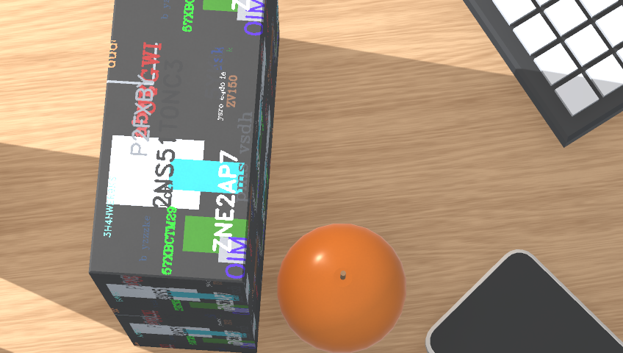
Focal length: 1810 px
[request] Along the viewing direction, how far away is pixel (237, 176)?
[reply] 28.3 in.
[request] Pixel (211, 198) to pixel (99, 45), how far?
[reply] 9.6 in.
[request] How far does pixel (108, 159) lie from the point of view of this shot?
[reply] 28.3 in.
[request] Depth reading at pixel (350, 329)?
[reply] 33.5 in.
